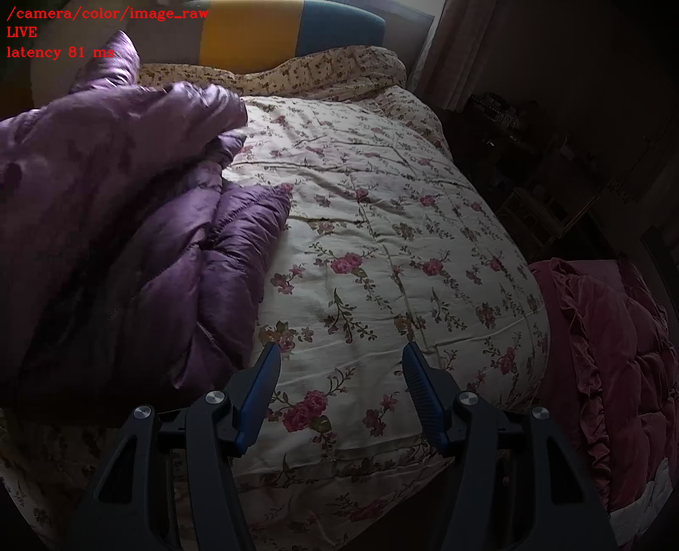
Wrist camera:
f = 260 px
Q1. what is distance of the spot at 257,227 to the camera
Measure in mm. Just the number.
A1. 162

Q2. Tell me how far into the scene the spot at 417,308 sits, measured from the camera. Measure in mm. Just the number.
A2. 208

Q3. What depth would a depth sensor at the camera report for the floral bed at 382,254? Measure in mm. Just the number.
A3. 236

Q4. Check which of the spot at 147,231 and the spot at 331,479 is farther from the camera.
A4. spot at 331,479

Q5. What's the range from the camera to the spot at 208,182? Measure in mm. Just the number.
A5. 151

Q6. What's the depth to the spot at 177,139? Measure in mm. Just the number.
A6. 119

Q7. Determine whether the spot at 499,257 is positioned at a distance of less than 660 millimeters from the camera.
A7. Yes

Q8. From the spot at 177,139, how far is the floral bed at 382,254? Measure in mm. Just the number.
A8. 192

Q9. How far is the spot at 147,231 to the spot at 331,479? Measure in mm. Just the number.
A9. 188

